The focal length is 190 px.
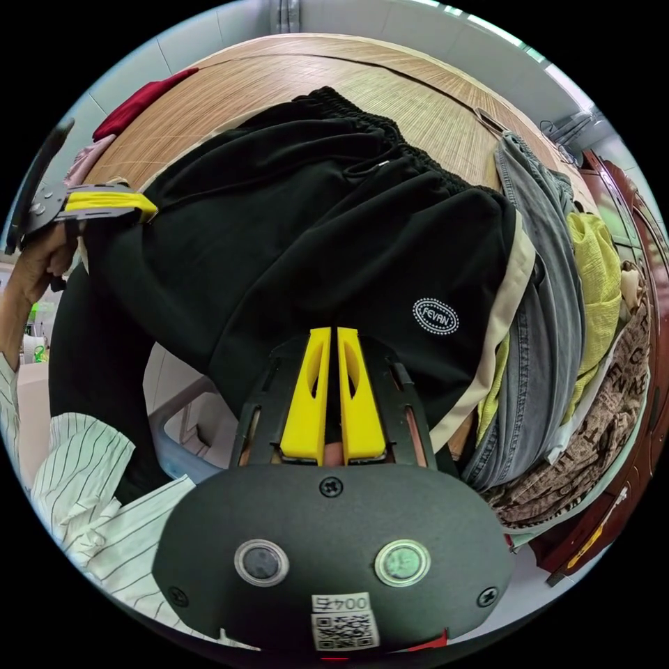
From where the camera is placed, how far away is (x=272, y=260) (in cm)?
19.6

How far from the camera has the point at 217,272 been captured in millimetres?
194

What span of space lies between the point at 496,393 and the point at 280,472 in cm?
30.6

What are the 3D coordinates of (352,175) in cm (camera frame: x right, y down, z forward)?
(2.1, -19.6, 18.5)

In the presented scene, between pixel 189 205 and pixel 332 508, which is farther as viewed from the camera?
pixel 189 205

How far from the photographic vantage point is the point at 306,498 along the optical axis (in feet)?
0.139

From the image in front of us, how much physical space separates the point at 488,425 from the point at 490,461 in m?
0.067

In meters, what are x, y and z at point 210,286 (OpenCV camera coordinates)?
(-0.145, -0.060, 0.194)

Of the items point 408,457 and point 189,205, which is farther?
point 189,205

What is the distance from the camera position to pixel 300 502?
0.042 metres

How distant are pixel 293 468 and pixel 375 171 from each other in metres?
0.285

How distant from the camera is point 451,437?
22.3cm

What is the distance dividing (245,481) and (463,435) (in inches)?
11.60

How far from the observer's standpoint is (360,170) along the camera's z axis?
0.188m

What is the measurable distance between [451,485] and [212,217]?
31.5 centimetres

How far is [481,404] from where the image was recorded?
8.69 inches

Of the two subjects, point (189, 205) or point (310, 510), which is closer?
point (310, 510)

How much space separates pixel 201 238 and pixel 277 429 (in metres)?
0.247

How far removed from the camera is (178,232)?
184 mm

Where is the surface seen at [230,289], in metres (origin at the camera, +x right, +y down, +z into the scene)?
(-0.116, -0.054, 0.193)

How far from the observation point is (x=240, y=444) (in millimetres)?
61
